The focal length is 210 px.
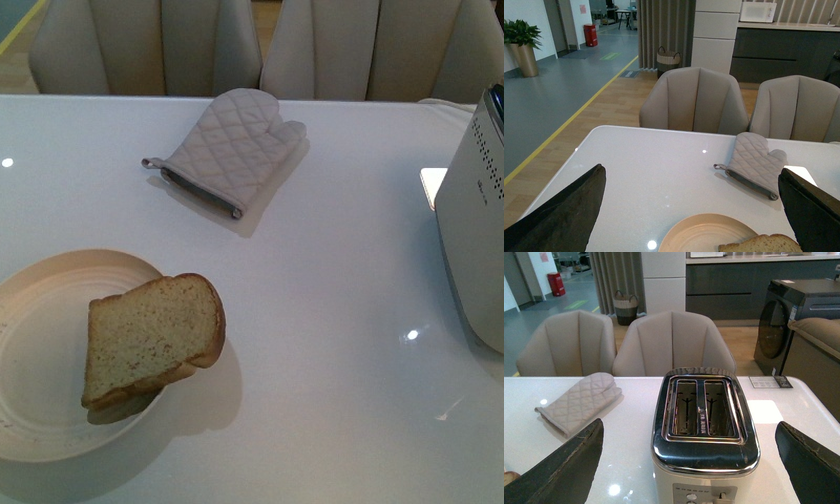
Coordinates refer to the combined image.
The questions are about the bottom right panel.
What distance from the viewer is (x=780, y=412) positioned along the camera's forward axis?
61.7cm

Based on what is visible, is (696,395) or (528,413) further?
(528,413)

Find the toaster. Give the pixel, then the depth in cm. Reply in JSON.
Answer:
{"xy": [704, 435], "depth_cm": 30.2}

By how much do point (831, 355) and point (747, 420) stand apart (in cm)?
125.0

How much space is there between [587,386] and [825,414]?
0.739 metres

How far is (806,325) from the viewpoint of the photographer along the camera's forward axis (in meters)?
1.448

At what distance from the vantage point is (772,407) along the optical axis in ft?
2.097

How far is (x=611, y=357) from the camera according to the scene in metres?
0.880

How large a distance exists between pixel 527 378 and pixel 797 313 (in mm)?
1783

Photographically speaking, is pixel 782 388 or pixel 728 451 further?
pixel 782 388

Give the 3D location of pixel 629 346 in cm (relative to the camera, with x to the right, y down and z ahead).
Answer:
(-17.4, -14.1, 86.2)

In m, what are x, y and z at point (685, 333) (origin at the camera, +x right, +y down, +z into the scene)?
(0.058, -0.205, 0.915)

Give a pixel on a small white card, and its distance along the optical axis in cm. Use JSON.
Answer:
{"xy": [770, 381], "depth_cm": 74.5}

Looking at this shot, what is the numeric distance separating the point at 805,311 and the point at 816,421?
51.78 inches

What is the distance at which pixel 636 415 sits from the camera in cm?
61.7

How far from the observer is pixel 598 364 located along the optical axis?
95.7cm

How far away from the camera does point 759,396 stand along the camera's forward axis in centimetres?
68.3

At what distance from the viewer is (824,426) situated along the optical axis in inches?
22.51

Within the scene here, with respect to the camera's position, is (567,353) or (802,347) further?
(802,347)
